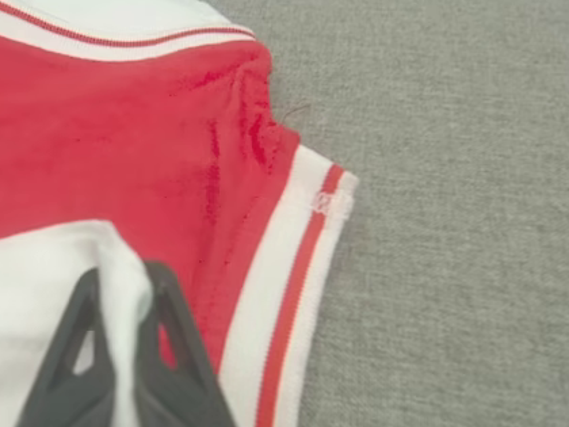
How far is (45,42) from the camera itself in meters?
0.20

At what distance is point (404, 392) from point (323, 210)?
45 mm

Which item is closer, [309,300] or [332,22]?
[309,300]

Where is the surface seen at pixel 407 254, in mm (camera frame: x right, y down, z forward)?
(27, 10, 168)

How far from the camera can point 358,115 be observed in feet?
0.67

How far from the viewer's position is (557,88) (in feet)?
0.73

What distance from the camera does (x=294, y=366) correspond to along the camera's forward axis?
5.49 inches

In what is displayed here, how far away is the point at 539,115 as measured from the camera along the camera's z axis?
0.21 meters

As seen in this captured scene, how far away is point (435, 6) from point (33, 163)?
16.0 cm

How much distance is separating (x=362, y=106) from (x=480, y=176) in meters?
0.04

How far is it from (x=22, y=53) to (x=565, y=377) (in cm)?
16.8

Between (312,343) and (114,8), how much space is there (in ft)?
0.46

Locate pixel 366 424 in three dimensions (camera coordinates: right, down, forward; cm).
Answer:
(1.5, 4.1, 13.7)

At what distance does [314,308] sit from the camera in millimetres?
149

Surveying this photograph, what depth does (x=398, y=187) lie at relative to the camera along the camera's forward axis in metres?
0.18

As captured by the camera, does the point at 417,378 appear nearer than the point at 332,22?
Yes

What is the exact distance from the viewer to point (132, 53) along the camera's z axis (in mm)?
208

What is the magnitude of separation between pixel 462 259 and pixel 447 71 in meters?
0.08

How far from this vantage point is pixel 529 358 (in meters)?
0.15

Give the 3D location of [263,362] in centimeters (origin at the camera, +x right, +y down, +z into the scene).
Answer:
(-0.5, 3.0, 13.7)
